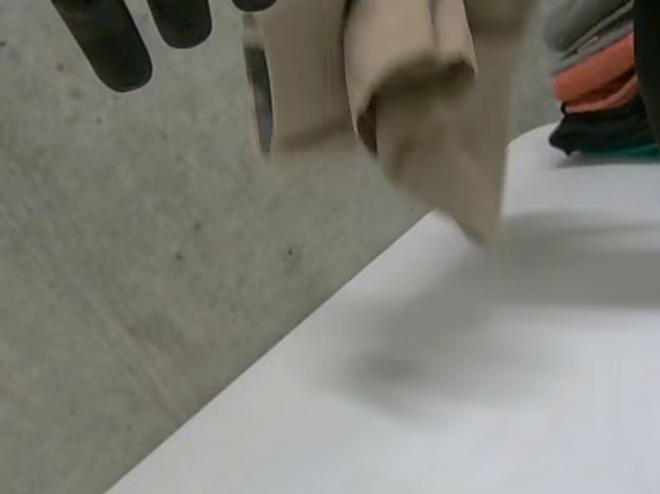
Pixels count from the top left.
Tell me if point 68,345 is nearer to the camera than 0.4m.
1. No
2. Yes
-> 1
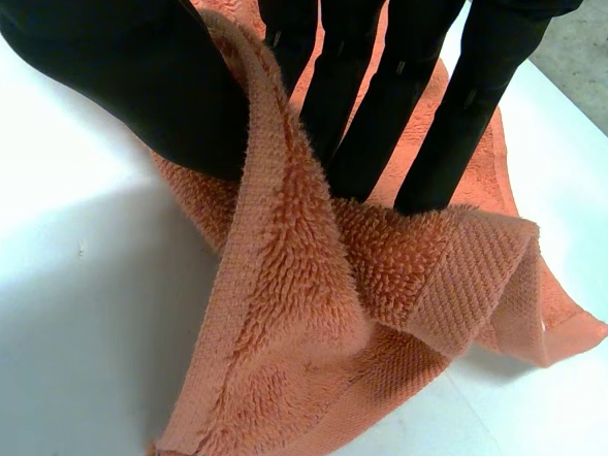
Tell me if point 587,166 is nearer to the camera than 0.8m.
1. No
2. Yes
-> 2
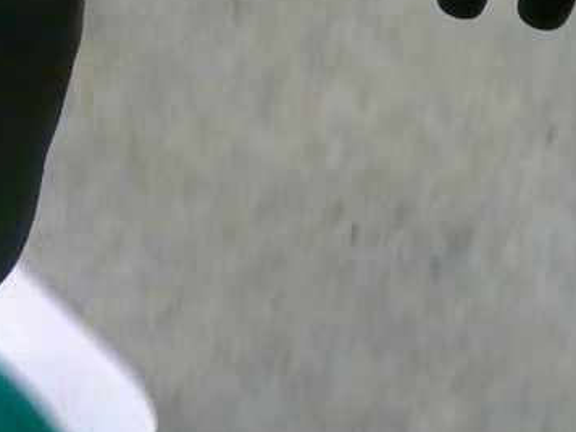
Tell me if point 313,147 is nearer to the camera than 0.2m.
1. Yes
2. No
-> 2
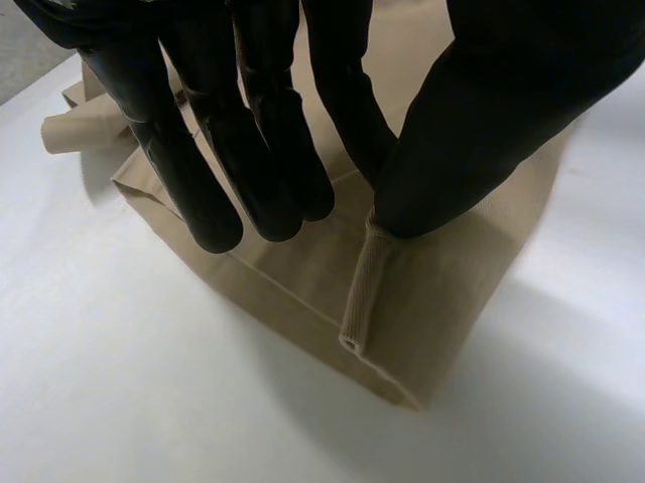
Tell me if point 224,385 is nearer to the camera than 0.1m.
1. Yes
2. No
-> 2
